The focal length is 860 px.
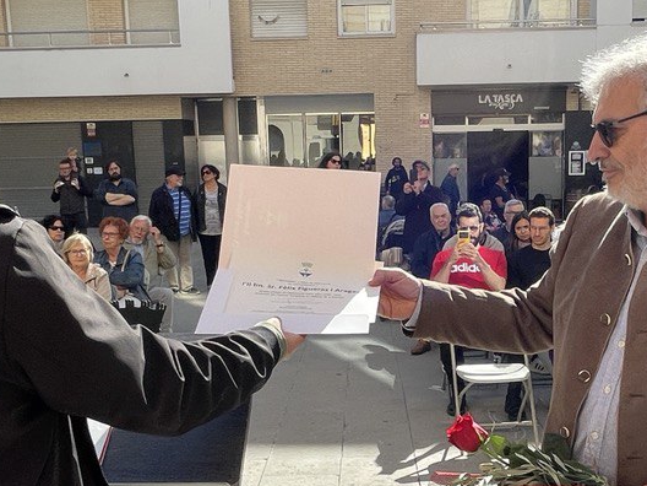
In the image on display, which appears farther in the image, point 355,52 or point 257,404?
point 355,52

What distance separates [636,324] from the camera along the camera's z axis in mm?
2070

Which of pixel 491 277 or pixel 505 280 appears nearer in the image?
pixel 491 277

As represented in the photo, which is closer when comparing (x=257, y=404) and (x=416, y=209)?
(x=257, y=404)

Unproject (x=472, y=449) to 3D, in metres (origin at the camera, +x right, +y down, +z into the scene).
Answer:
(0.42, 0.58, 2.36)

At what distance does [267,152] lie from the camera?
22267 millimetres

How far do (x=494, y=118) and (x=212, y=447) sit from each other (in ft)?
65.3

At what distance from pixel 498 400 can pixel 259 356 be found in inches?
239

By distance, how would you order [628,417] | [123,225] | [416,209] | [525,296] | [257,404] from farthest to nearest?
1. [416,209]
2. [123,225]
3. [257,404]
4. [525,296]
5. [628,417]

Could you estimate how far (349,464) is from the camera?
5.78 meters

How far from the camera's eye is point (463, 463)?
579 centimetres

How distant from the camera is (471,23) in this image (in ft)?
69.9

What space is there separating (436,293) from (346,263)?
1.67 ft

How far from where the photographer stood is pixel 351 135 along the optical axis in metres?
22.0

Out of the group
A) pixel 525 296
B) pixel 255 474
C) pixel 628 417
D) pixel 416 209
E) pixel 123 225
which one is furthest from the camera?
pixel 416 209

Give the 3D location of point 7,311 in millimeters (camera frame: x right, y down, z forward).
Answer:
(-494, 110, 1400)

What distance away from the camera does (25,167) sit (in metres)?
22.6

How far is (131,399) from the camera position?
1.51 metres

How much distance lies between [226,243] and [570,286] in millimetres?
956

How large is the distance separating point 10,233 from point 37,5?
22.6 meters

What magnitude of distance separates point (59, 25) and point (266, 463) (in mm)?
18818

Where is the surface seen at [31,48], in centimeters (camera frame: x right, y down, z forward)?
(-702, -466, 2191)

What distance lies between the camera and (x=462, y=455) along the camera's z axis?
5834mm
